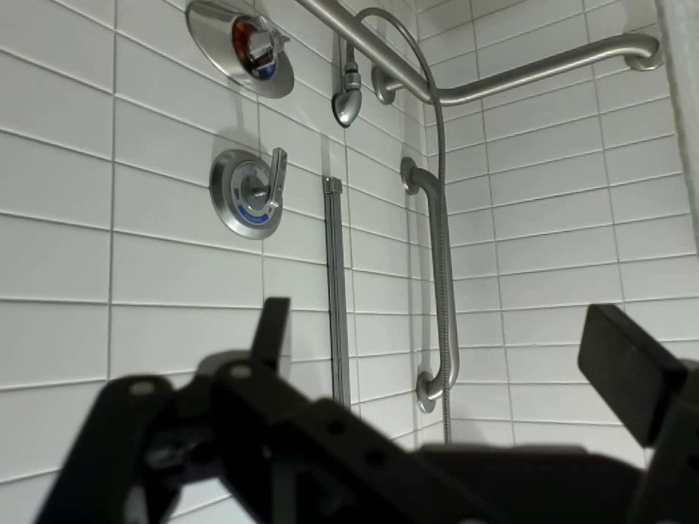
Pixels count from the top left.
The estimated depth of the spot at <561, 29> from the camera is 1100 millimetres.
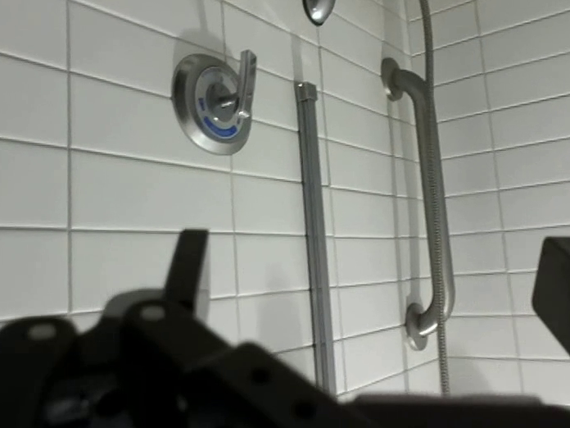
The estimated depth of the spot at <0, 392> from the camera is 90 millimetres.
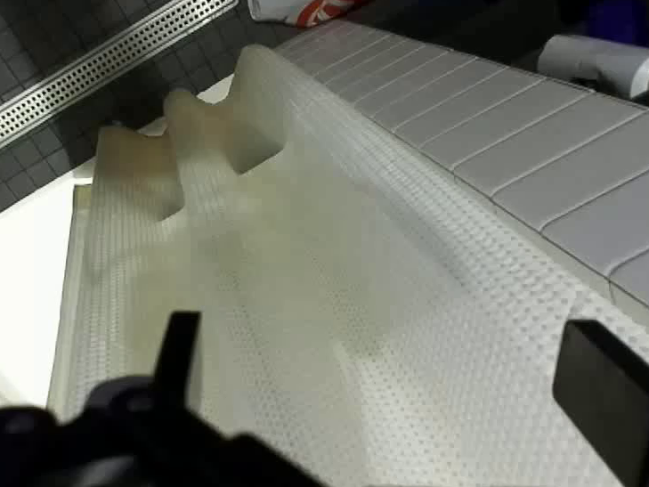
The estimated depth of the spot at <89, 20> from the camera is 1388 millimetres.
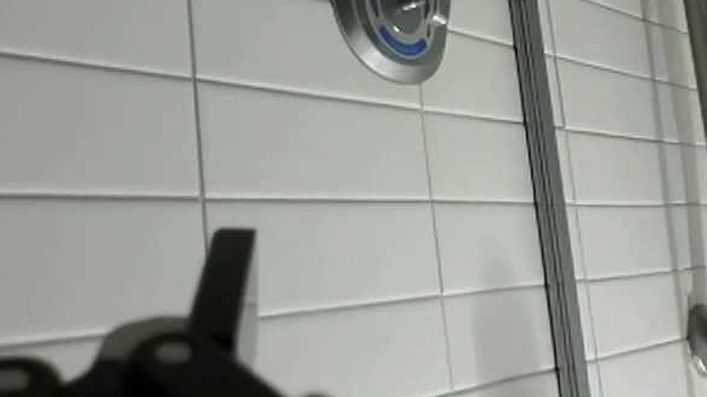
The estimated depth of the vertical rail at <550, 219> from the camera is 823 millimetres.
